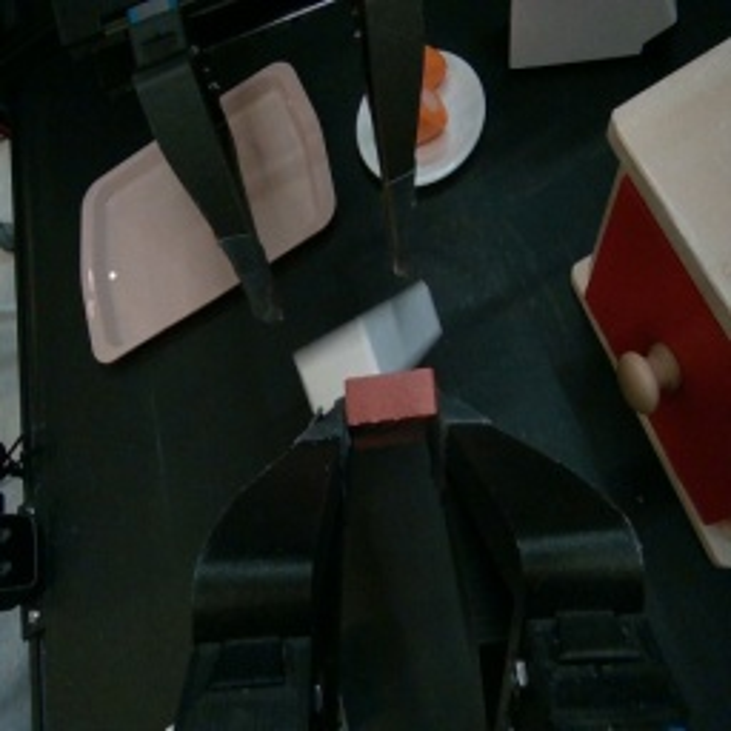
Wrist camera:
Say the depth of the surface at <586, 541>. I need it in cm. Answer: Roughly 7.3 centimeters
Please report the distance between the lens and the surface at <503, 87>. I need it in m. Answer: Roughly 0.360 meters
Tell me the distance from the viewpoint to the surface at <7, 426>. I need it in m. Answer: Roughly 0.377 meters
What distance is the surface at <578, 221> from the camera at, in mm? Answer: Roughly 312 millimeters
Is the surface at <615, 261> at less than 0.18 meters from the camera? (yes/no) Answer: No
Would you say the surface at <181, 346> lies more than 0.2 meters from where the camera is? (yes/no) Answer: Yes
